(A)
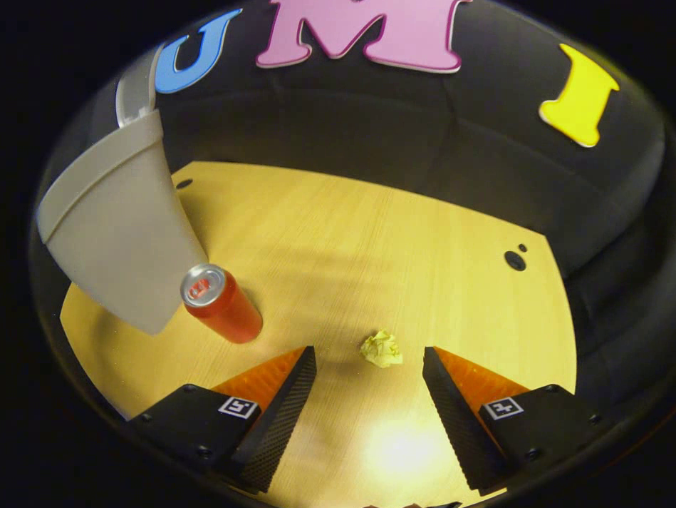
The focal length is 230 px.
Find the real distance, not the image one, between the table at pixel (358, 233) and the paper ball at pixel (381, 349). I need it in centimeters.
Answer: 21.7
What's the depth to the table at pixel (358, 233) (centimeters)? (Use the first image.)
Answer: 37.4
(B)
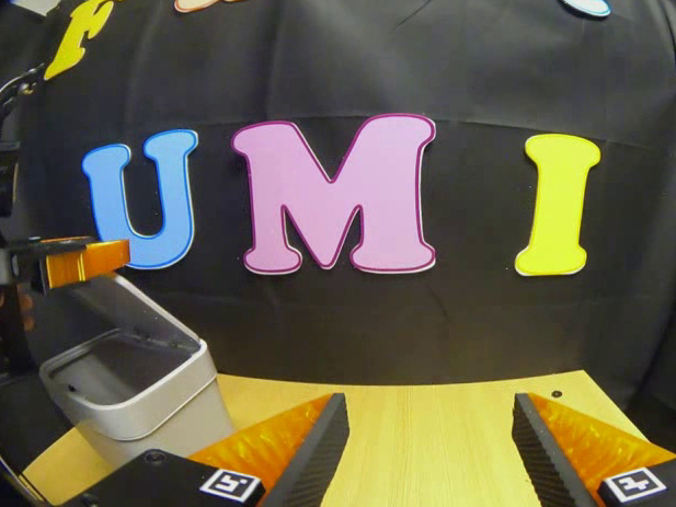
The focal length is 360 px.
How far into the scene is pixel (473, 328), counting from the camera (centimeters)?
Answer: 61.1
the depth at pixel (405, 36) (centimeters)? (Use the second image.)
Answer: 48.0
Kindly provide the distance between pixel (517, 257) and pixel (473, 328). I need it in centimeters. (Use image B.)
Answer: 17.4
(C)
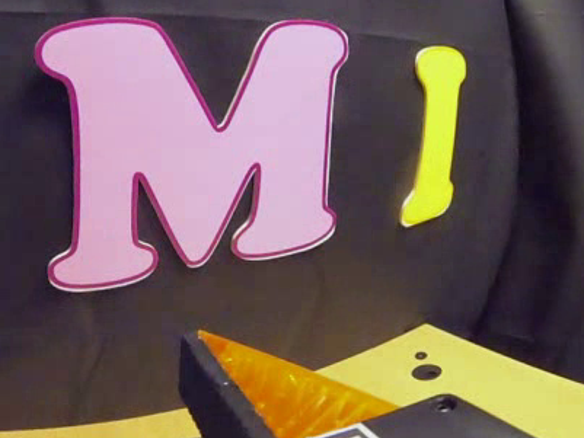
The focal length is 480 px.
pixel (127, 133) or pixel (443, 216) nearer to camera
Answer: pixel (127, 133)
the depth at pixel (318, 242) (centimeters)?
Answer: 63.6
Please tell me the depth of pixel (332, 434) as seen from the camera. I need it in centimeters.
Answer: 9.2
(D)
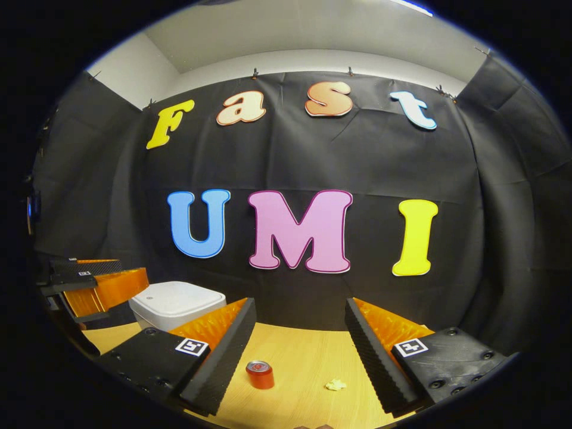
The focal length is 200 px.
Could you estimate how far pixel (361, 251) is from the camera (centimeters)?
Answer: 55.5
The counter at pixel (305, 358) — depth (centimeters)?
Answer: 42.0
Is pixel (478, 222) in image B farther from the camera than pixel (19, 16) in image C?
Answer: yes
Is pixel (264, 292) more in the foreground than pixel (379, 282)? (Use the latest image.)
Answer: no
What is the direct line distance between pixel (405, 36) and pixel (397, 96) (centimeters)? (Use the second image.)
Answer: 13.4
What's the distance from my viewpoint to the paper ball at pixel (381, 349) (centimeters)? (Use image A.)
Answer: 22.2
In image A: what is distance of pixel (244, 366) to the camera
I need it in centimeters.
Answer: 21.5
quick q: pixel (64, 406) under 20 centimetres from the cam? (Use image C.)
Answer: no
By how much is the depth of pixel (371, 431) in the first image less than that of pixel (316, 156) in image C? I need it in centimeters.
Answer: 40.8
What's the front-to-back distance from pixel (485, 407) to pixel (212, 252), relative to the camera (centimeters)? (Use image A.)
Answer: 27.8
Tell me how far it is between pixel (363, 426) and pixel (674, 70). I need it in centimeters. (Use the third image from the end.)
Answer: 109.8
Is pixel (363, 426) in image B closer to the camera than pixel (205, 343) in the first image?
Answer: no
